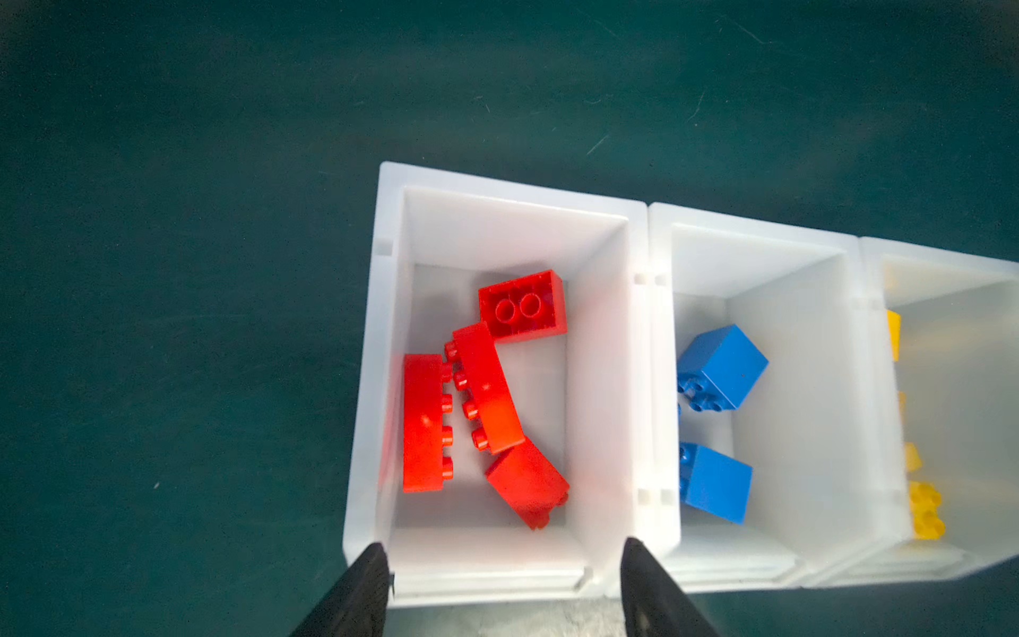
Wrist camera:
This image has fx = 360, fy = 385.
Does the red lego seen at 521,306 fit in 80 mm of space side to side? -> Yep
What would a ruler say the red lego seen at 521,306 is, lengthwise? Use millimeters. Digits only. -> 50
Depth estimate for the red lego seen at 521,306, please. Use millimeters. Digits only. -> 205
